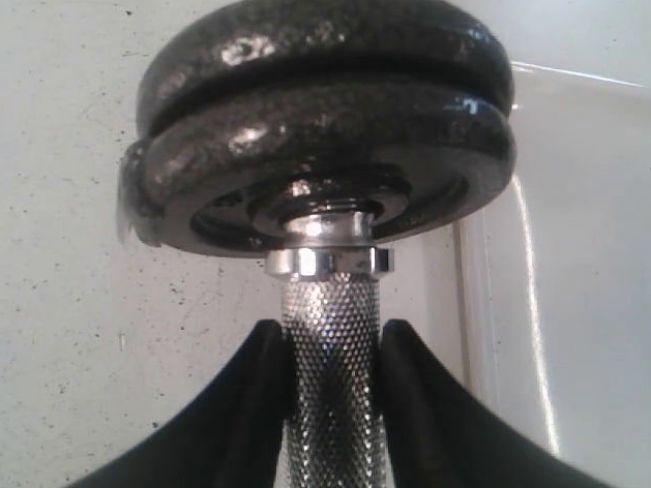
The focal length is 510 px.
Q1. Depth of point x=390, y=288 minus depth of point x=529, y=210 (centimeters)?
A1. -4.2

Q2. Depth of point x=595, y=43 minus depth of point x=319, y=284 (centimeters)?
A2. 18.6

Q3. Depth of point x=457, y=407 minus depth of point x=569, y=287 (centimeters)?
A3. -16.6

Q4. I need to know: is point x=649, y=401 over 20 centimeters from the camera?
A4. yep

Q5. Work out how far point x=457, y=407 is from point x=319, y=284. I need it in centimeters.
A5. 3.1

